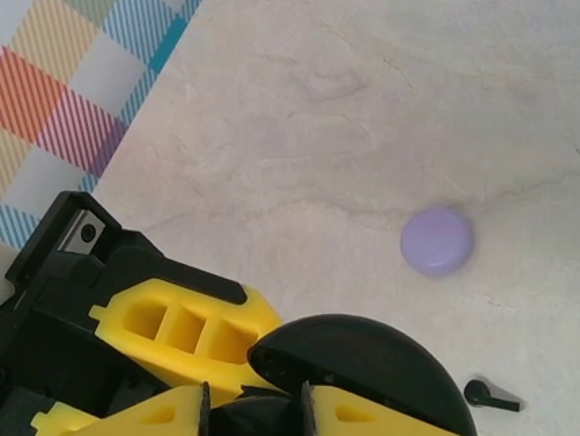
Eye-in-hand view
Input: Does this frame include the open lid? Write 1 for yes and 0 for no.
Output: 1
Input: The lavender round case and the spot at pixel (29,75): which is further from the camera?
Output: the spot at pixel (29,75)
